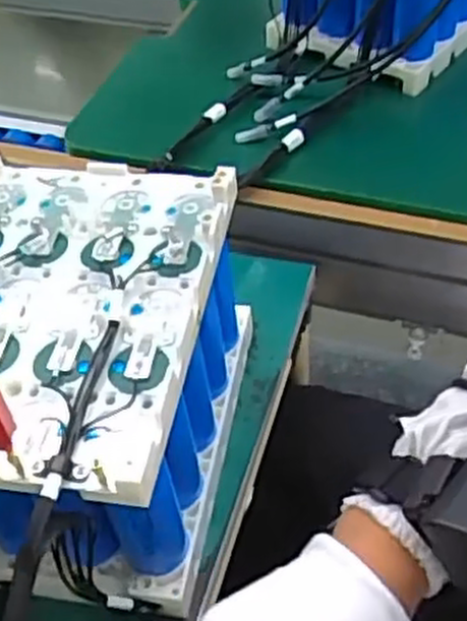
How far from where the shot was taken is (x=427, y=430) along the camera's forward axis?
0.380 meters

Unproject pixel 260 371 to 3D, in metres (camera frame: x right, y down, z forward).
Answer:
(0.021, 0.047, 0.616)

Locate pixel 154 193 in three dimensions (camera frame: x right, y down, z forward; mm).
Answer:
(-51, -76, 527)

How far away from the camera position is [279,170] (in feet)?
2.340

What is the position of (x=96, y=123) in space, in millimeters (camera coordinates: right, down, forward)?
(-131, -179, 781)

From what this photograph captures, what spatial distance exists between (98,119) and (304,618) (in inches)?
22.95

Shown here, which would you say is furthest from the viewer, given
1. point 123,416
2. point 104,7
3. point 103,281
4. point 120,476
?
point 104,7

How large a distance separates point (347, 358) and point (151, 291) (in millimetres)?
651

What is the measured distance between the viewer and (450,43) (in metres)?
0.817

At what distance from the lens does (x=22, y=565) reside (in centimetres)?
36.5

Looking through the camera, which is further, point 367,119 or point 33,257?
point 367,119

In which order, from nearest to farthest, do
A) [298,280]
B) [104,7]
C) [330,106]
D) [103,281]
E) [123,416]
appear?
[123,416], [103,281], [298,280], [330,106], [104,7]

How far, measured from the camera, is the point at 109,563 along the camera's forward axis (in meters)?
0.484

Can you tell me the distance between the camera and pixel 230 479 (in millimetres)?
563

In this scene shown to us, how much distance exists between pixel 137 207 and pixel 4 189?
0.316ft

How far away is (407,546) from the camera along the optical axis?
34.6cm

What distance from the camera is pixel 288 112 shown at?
2.449 feet

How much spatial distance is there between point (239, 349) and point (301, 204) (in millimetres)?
163

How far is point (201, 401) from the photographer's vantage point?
22.15 inches

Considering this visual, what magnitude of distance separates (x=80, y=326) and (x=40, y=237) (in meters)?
0.079

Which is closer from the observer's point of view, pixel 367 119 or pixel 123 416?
pixel 123 416

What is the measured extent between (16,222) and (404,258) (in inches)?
13.07

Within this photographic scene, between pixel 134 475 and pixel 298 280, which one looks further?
pixel 298 280
